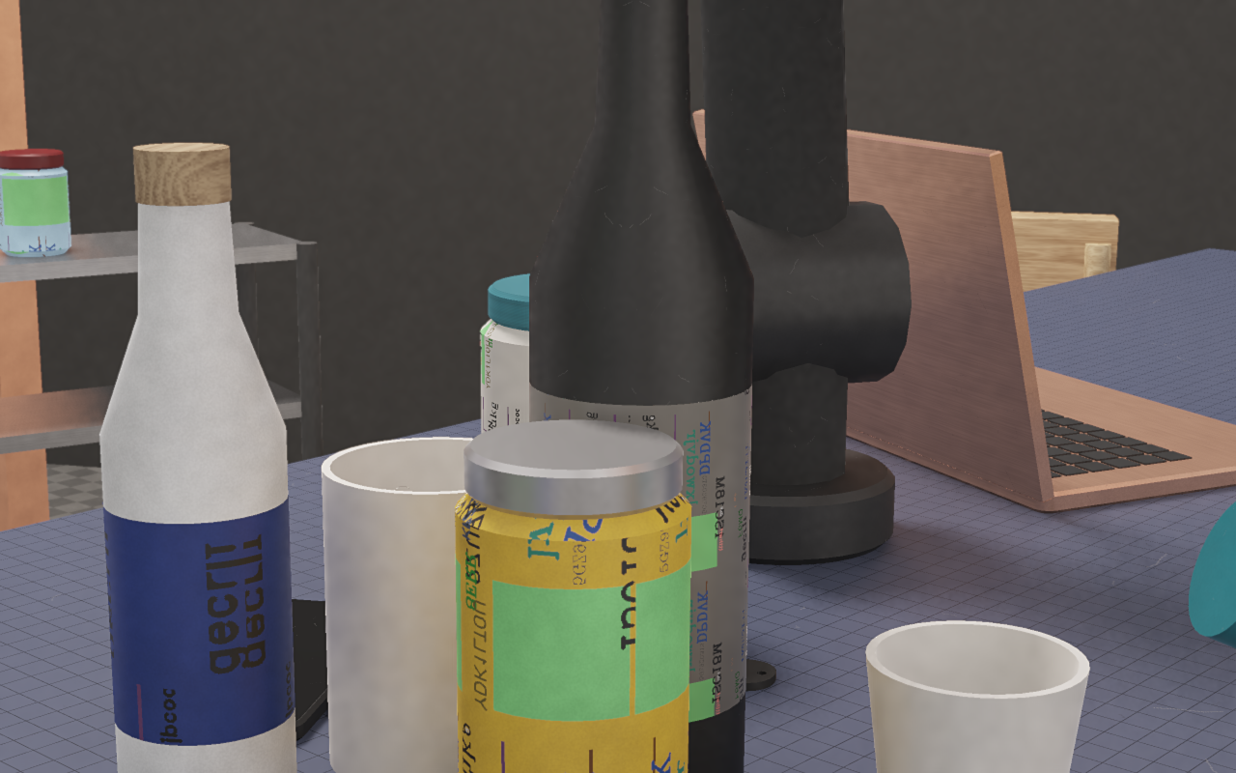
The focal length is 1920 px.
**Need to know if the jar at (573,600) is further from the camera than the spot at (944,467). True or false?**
False

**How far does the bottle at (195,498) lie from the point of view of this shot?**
23.9 inches

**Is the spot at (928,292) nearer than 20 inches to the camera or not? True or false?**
False

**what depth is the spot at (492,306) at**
32.4 inches

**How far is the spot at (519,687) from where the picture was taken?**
22.3 inches

